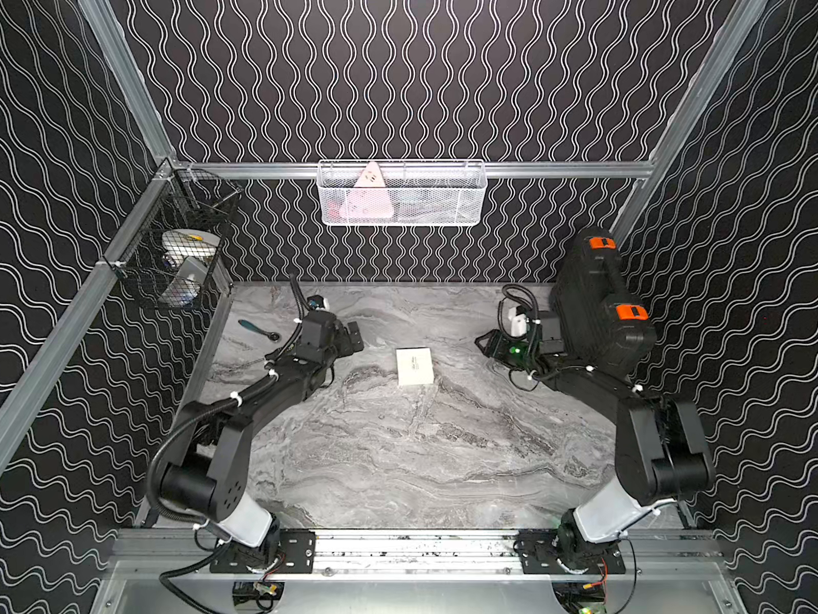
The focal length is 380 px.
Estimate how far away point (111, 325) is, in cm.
75.6
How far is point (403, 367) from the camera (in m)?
1.000
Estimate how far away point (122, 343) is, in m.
0.798
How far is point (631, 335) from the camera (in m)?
0.760
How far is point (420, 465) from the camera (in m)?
0.877
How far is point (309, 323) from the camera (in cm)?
70.1
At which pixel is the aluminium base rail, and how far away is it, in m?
(152, 556), 0.771 m
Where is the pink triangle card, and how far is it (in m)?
(370, 197), 0.879 m
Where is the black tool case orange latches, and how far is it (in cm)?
(607, 326), 81.4 cm
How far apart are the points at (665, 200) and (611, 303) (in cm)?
34.5
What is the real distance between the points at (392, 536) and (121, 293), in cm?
75.4
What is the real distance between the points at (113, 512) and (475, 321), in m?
0.986
